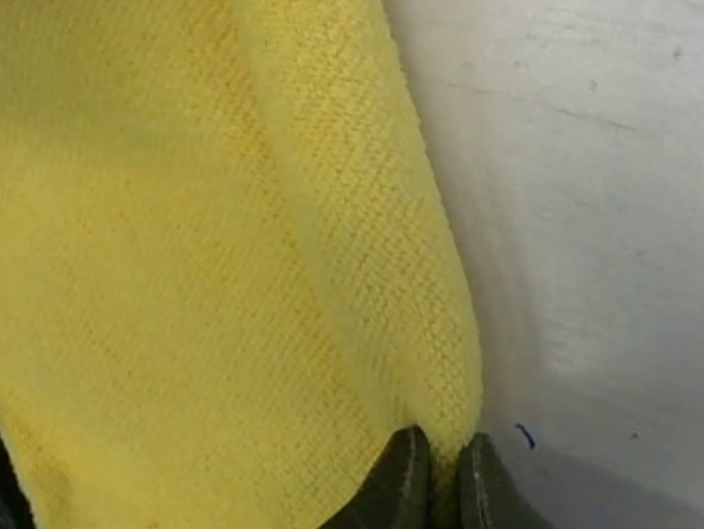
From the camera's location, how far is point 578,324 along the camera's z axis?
0.141 meters

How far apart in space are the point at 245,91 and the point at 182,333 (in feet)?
0.150

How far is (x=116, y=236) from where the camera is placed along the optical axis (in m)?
0.166

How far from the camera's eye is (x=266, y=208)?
0.153m

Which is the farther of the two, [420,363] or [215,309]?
[215,309]

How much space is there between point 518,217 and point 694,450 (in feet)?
0.163

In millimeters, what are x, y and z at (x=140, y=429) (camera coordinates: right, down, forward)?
(-41, 32, 168)

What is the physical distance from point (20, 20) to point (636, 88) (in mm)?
110

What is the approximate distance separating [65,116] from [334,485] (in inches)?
3.32

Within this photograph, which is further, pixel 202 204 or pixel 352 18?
pixel 202 204

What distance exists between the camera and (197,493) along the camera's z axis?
0.541 feet

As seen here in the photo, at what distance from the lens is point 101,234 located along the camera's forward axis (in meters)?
0.167

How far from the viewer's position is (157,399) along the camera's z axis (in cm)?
16.6

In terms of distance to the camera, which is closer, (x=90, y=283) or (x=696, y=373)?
(x=696, y=373)

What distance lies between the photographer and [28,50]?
165 millimetres

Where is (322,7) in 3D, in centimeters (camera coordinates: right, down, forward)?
(-0.4, -4.0, 13.8)

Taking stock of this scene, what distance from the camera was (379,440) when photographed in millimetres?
145

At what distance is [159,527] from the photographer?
0.170m

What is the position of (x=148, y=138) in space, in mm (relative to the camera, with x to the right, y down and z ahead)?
(-36, -22, 161)

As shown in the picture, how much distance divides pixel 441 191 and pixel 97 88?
2.57 inches
